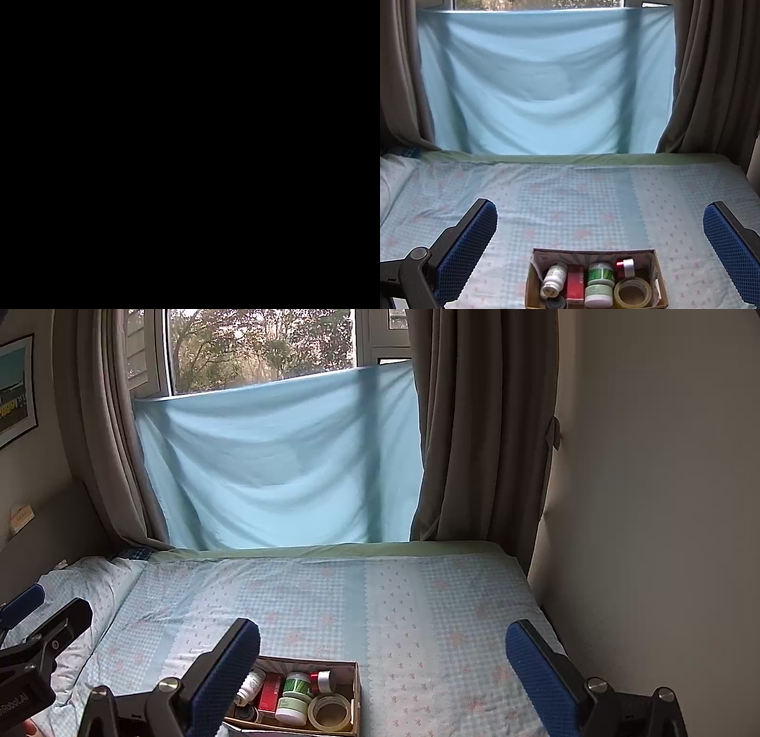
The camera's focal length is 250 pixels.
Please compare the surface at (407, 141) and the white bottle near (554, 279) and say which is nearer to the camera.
Going with the white bottle near (554, 279).
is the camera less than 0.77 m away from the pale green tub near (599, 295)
Yes
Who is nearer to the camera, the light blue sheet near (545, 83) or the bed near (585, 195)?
The bed.
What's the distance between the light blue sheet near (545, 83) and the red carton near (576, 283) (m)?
Close to 0.867 m.
